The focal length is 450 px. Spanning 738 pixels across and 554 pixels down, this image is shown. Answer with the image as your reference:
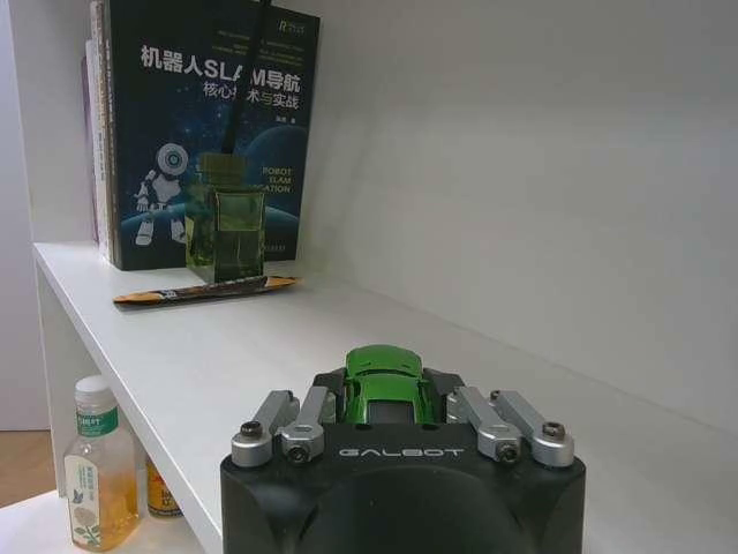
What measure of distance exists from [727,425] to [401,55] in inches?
13.49

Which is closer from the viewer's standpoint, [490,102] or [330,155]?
[490,102]

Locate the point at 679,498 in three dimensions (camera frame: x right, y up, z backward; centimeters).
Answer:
(13.1, -9.0, -18.5)

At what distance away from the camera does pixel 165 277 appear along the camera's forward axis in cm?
42.3

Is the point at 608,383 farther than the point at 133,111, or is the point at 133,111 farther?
the point at 133,111

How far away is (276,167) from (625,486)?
16.40 inches

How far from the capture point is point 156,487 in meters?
0.566

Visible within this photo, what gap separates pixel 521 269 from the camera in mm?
318

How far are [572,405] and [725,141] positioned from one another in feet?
0.517

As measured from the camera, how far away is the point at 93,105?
17.29 inches

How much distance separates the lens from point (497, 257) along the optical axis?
33.1cm

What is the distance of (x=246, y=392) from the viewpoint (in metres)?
0.235

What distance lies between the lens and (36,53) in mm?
469

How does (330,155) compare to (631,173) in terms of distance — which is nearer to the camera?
(631,173)

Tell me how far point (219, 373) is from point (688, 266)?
0.265m

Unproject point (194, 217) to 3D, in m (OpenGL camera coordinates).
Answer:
(-0.159, 0.060, -0.424)

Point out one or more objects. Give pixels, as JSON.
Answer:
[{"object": "car", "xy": [386, 379]}]

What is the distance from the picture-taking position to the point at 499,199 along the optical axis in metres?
0.325
